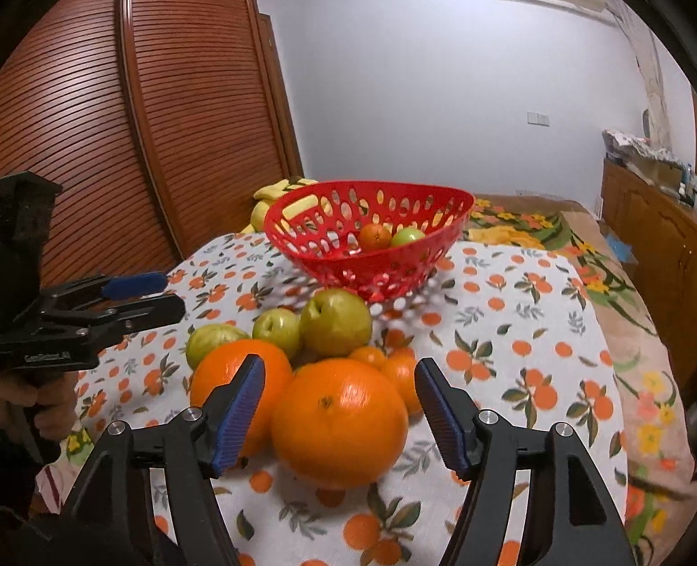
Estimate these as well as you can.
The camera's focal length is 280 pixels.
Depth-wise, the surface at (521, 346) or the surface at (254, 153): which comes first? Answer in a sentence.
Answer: Between the surface at (521, 346) and the surface at (254, 153), the one more in the foreground is the surface at (521, 346).
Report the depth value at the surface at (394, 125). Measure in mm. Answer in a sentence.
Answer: Measured from the camera, the surface at (394, 125) is 1870 mm away.
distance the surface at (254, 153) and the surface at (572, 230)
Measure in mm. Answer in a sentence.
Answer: The vector from the surface at (254, 153) to the surface at (572, 230) has a length of 1455 mm.
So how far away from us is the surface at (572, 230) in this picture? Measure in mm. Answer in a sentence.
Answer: The surface at (572, 230) sits 908 mm from the camera.
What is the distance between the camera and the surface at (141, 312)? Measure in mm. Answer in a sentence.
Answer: The z-distance from the camera to the surface at (141, 312) is 129 mm.
